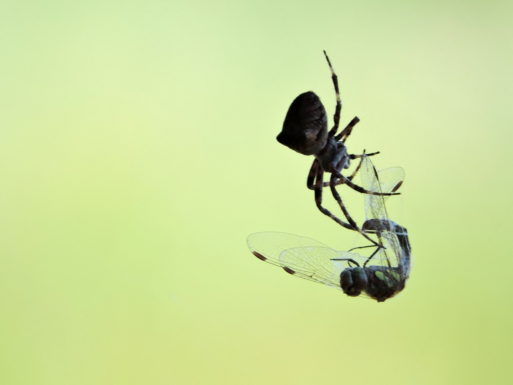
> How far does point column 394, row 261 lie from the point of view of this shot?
Close to 9.0 centimeters.
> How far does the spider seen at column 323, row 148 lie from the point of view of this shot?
Close to 10.0 centimeters.
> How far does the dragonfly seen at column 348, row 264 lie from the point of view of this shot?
Close to 9.9 centimeters.
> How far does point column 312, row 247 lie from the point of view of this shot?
Close to 9.9 centimeters.
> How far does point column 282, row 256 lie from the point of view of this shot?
Close to 9.9 centimeters.
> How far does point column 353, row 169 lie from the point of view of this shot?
Close to 10.7 centimeters.
